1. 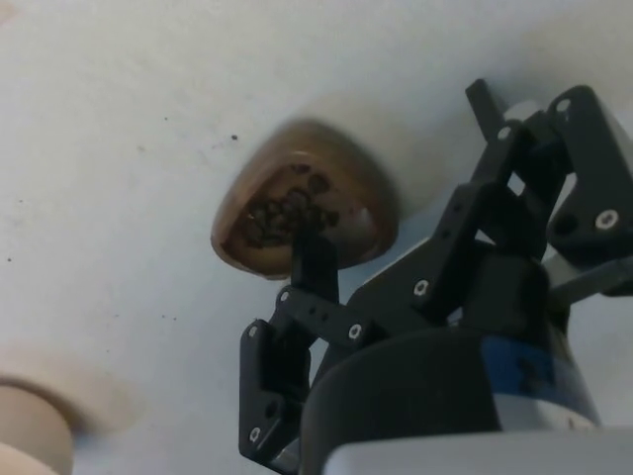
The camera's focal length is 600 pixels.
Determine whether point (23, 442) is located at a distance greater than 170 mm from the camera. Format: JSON {"value": true}
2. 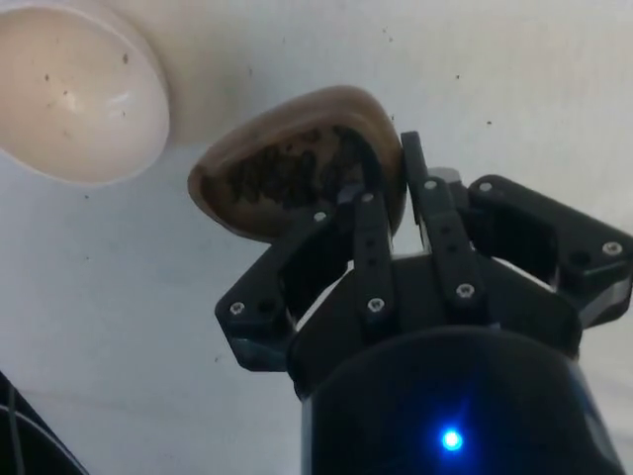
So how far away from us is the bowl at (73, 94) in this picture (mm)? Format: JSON {"value_mm": 405}
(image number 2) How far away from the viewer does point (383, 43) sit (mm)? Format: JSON {"value_mm": 384}
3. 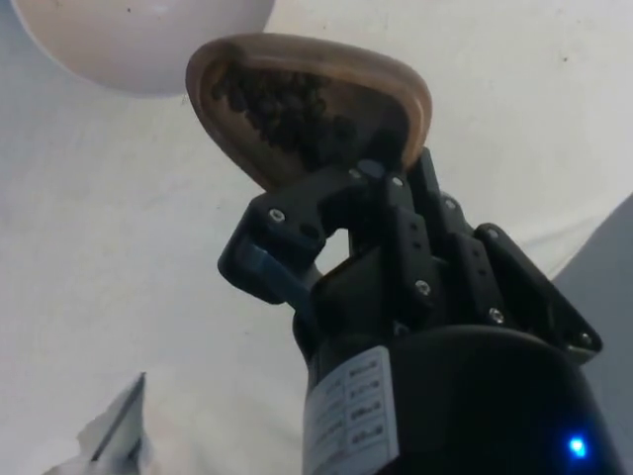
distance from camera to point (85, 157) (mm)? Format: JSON {"value_mm": 385}
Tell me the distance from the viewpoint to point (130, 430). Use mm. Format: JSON {"value_mm": 637}
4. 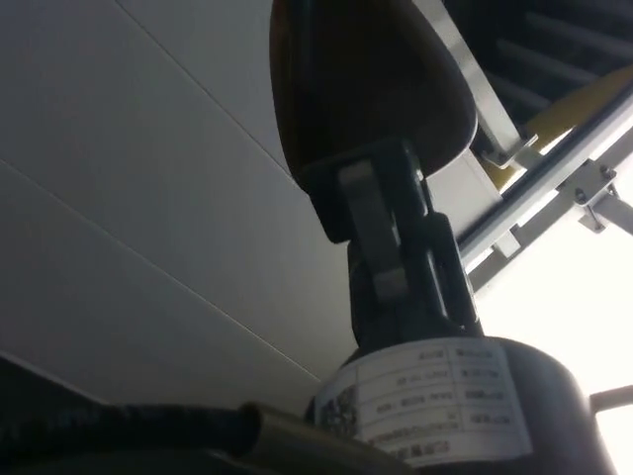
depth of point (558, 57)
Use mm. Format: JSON {"value_mm": 2368}
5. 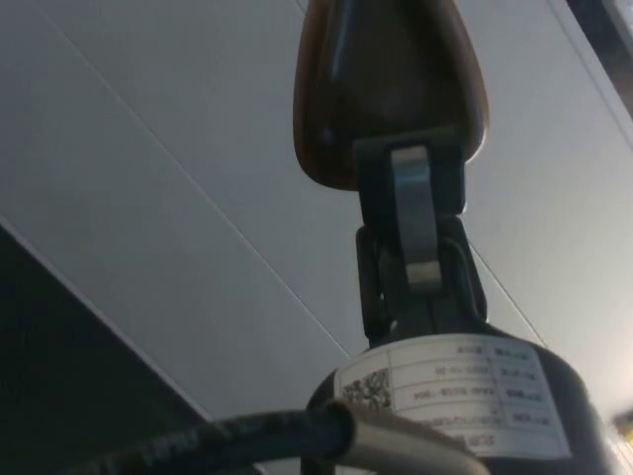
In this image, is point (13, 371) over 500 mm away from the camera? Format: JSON {"value": true}
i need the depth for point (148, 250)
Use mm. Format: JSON {"value_mm": 1051}
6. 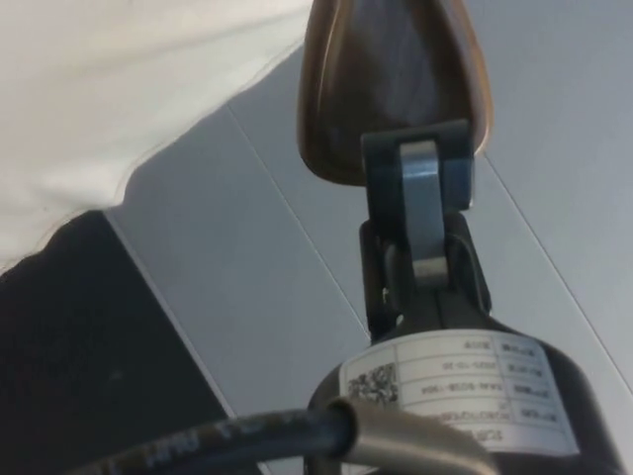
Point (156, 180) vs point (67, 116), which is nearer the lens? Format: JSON {"value": "point (67, 116)"}
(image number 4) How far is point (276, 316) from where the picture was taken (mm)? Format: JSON {"value_mm": 1523}
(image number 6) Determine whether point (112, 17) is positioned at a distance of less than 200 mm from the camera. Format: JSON {"value": false}
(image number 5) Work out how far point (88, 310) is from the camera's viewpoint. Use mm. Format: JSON {"value_mm": 1056}
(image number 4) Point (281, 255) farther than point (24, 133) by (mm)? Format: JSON {"value_mm": 402}
